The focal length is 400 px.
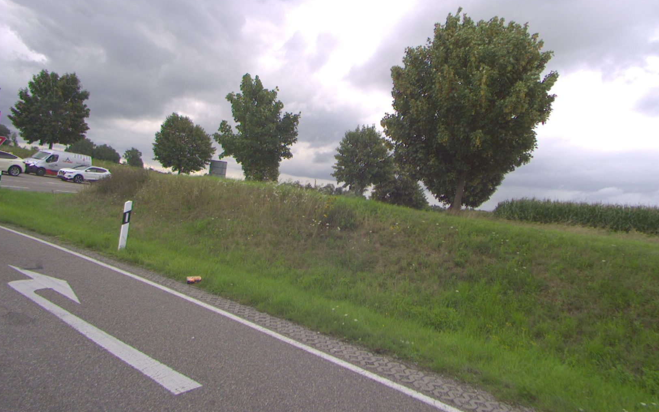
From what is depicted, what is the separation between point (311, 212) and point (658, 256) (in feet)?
23.6

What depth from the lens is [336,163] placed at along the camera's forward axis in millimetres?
43958

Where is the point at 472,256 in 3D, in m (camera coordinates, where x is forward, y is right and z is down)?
(7.31, 2.64, 0.89)

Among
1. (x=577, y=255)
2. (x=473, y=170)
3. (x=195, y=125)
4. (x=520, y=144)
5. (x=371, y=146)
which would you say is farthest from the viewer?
(x=195, y=125)

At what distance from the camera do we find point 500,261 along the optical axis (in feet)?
23.1

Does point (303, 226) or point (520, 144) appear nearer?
point (303, 226)

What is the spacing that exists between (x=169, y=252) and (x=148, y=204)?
5388mm

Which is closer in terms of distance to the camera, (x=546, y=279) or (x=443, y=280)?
(x=546, y=279)

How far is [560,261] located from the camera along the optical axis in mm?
6603

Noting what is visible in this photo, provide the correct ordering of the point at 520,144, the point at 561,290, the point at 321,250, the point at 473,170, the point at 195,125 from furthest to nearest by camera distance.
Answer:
1. the point at 195,125
2. the point at 473,170
3. the point at 520,144
4. the point at 321,250
5. the point at 561,290

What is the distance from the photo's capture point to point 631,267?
601 cm

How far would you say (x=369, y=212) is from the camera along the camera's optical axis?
974cm

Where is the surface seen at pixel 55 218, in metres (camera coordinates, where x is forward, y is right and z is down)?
(12.26, -8.27, 0.38)

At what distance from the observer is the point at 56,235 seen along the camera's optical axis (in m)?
9.17

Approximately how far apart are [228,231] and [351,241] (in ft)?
12.3

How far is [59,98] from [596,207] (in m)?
52.2

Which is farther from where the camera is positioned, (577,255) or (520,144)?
(520,144)

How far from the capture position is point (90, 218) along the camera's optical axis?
512 inches

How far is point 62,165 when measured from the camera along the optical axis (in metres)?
36.7

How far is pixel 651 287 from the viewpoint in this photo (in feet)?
18.3

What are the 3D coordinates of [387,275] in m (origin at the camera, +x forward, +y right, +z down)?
(7.54, 1.10, 1.26)

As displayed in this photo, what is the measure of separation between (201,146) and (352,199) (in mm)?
55438

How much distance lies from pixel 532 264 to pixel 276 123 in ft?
52.3
